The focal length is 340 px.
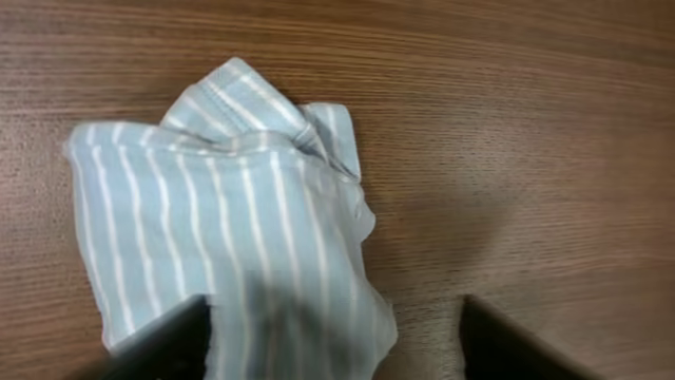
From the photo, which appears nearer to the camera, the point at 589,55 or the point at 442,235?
the point at 442,235

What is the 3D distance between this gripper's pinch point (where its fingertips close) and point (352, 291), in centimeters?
3.4

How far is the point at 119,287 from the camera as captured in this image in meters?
0.125

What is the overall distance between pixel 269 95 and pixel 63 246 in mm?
113

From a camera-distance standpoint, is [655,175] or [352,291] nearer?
[352,291]

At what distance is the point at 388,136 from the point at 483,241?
0.092 m

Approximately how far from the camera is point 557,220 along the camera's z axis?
9.17 inches

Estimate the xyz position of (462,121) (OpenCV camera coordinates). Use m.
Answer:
(0.074, -0.041, 0.205)

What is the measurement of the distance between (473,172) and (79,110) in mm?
206

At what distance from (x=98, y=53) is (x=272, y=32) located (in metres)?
0.077

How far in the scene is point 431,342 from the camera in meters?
0.209

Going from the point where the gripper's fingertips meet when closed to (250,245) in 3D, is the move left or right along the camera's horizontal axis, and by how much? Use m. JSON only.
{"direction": "left", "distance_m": 0.031}

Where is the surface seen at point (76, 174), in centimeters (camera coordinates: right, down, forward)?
(-9.9, -0.6, 12.8)

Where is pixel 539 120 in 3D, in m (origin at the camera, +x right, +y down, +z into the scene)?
(0.132, -0.046, 0.223)

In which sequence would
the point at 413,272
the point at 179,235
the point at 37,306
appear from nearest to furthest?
1. the point at 179,235
2. the point at 37,306
3. the point at 413,272

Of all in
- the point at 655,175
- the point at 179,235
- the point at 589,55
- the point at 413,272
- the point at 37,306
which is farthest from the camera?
the point at 655,175

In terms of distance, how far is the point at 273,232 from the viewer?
0.125 meters

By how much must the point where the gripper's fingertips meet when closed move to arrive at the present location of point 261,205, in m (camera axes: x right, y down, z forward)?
(-0.027, -0.029, 0.030)

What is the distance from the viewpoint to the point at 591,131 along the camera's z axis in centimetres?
23.7

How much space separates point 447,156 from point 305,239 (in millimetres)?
116

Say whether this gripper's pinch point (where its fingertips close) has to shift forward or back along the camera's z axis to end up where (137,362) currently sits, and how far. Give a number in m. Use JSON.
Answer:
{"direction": "back", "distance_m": 0.034}

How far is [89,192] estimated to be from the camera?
124mm

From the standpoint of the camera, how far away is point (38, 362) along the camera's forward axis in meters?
0.148

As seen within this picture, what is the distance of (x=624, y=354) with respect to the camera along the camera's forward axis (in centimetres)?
26.2

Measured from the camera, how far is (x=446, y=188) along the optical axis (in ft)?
0.672

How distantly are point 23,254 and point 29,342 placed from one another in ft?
0.126
